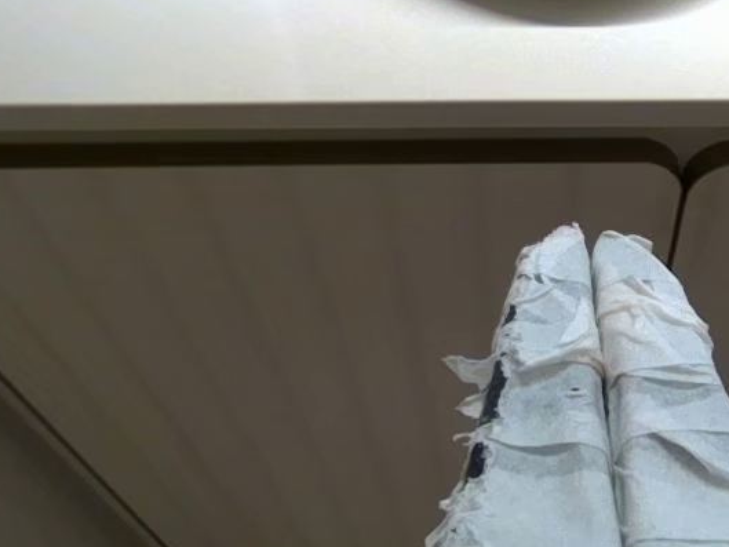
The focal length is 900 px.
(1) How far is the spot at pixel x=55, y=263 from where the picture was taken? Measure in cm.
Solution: 50.3
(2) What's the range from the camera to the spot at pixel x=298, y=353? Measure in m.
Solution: 0.551
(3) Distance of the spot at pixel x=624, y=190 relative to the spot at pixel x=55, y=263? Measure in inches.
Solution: 11.8
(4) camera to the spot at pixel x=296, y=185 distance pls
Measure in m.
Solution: 0.429
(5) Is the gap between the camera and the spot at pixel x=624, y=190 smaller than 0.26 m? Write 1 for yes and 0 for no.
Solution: 0
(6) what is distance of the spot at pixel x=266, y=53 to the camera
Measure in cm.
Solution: 41.3
